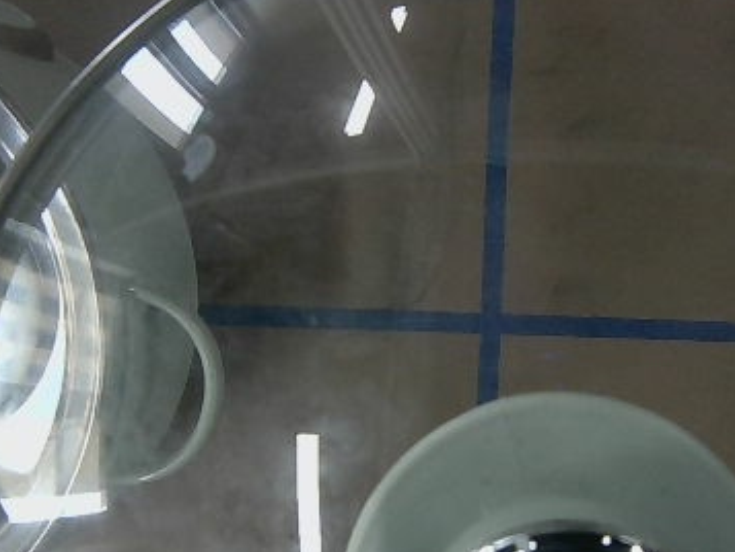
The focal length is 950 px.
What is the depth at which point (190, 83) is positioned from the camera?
0.197 meters

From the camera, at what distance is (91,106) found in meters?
0.191

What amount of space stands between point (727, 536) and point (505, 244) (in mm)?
258

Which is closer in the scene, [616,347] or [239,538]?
[239,538]

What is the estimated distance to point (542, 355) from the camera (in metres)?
0.433

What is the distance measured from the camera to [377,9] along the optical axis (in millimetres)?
195

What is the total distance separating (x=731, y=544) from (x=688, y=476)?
13 mm

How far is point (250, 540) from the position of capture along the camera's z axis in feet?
0.795

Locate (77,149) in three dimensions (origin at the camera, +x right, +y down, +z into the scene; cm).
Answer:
(-5.6, -2.5, 19.5)

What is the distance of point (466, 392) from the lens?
0.392 meters

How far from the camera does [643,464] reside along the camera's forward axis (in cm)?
14.8

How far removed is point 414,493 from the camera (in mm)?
152

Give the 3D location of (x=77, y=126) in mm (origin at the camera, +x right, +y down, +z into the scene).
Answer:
(-55, -29, 192)

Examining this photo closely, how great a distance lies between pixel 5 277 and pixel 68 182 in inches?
0.86

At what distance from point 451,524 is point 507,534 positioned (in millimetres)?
17

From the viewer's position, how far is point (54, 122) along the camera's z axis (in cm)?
18.9

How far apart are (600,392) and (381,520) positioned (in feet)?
1.020

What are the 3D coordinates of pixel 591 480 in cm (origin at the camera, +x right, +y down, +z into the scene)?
(3.6, 3.3, 14.8)

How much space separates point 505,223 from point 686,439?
0.796 feet
